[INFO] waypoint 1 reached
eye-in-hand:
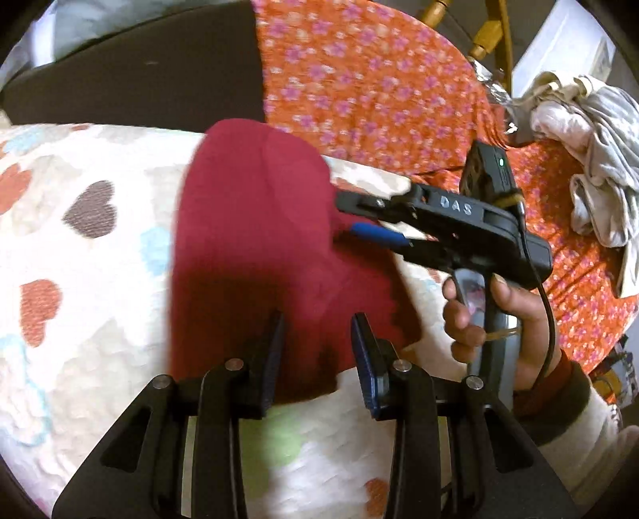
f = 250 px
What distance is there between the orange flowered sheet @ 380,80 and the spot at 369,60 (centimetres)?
5.0 centimetres.
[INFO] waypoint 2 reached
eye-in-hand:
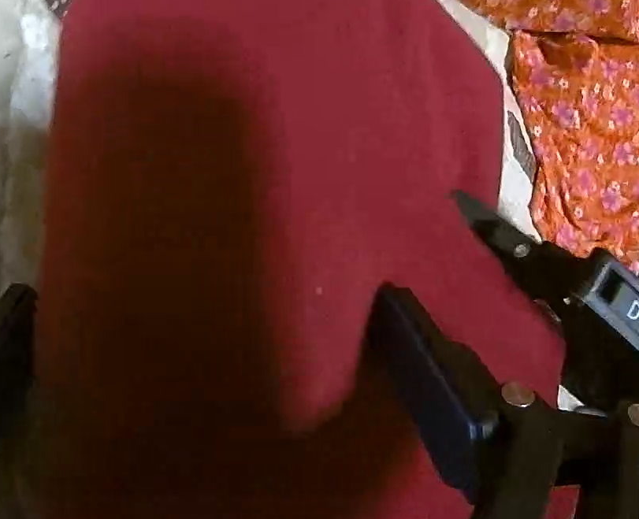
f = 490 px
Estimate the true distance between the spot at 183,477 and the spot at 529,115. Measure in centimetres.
48.9 centimetres.
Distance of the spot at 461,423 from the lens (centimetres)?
8.2 centimetres.
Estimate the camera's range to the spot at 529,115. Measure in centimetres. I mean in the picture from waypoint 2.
46.7 centimetres.
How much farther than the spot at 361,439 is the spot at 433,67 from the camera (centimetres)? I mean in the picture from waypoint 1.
18.4 centimetres.
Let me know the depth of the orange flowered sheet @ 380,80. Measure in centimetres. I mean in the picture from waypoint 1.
37.1 centimetres.
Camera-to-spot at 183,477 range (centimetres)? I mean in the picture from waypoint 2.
9.2 centimetres.
